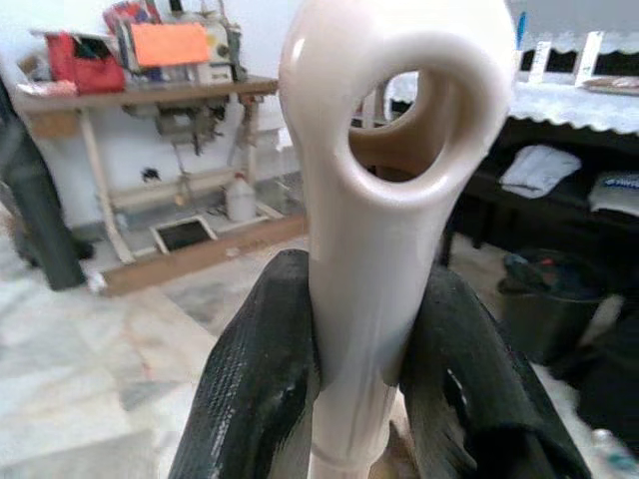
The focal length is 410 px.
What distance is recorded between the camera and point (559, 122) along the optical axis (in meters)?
1.166

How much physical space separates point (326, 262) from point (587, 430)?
1.169 meters

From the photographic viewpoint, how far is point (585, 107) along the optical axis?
1112 millimetres

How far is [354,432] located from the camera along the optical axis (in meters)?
0.093

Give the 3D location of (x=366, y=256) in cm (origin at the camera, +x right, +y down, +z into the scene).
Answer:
(0.7, 0.3, 6.1)

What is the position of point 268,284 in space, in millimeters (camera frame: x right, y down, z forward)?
(-10, 9, 77)

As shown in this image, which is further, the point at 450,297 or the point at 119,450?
the point at 119,450

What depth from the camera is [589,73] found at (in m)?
1.191

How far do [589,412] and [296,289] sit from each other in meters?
1.145

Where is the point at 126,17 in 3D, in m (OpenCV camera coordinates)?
(-0.707, -0.805, 1.469)

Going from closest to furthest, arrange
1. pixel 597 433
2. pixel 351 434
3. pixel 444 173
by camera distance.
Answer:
pixel 444 173, pixel 351 434, pixel 597 433

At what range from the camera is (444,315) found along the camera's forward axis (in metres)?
0.070

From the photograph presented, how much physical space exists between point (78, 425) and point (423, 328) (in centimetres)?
119.0

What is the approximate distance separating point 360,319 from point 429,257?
1.5cm

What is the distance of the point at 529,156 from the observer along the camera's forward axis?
4.006 ft

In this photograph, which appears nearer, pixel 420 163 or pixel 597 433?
pixel 420 163

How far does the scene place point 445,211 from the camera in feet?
0.200

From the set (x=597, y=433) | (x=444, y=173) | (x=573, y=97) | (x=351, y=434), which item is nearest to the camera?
(x=444, y=173)

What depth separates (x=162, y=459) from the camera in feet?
3.040

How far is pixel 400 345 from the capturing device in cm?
7.4

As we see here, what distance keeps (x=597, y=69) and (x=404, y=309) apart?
61.04 inches

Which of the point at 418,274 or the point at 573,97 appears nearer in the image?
the point at 418,274
